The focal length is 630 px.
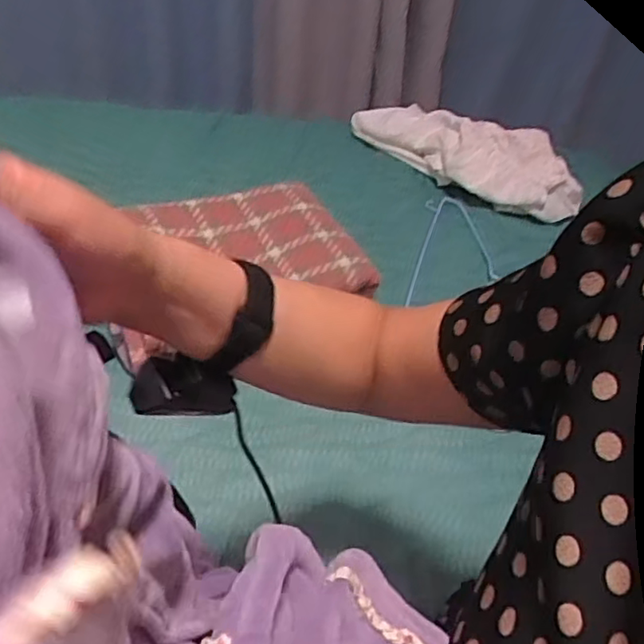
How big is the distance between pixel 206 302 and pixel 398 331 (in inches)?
5.19

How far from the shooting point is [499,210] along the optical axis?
1.137 metres

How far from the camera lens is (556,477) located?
10.31 inches

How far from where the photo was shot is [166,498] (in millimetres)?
363

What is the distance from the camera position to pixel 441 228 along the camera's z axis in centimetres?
110.6

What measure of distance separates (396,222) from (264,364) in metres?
0.752

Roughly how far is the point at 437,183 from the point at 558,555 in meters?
1.048

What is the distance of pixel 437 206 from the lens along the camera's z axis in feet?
3.796

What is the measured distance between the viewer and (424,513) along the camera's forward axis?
67.8 cm

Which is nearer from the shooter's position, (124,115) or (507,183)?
(507,183)

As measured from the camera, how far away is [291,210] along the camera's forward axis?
87.9 centimetres

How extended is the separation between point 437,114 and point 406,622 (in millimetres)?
1020

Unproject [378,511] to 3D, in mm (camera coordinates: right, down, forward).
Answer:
(62, 205, 676)

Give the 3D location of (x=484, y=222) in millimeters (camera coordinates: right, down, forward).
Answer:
(296, -180, 1136)

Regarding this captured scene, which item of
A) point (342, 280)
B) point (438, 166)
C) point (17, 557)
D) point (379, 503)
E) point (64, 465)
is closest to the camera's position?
point (17, 557)

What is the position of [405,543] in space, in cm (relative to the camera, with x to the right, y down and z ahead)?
(8.6, 23.0, 64.8)

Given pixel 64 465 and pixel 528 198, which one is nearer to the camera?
pixel 64 465

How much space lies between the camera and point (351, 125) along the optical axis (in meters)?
1.359

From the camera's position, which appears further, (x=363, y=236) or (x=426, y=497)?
(x=363, y=236)

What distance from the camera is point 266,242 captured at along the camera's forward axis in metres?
0.846

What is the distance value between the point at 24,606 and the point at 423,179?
1.186 metres

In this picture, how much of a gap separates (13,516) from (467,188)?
3.573 ft

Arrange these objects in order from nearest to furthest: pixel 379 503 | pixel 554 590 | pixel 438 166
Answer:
pixel 554 590 < pixel 379 503 < pixel 438 166
